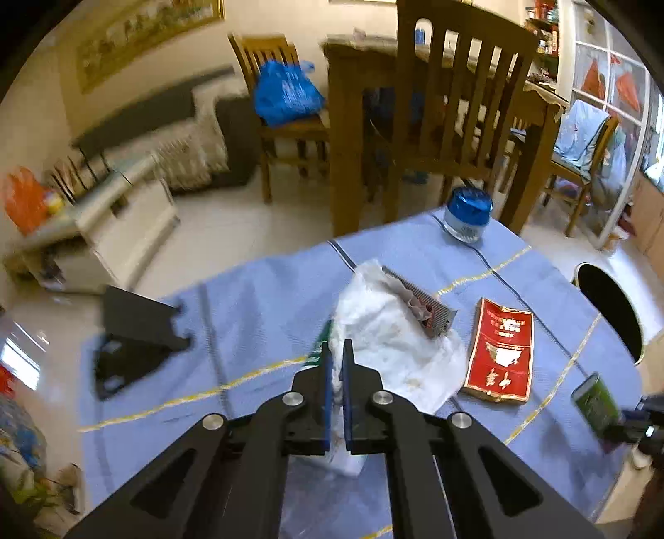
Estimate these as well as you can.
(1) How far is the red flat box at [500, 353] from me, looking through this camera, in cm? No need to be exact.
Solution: 18 centimetres
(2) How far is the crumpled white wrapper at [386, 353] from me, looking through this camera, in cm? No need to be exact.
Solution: 14 centimetres
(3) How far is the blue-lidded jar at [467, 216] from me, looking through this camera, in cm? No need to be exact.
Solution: 28 centimetres
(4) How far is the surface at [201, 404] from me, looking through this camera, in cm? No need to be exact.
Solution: 18 centimetres
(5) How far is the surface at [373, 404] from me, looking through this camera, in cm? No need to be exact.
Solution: 7 centimetres
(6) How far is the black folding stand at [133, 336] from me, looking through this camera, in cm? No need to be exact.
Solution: 17 centimetres
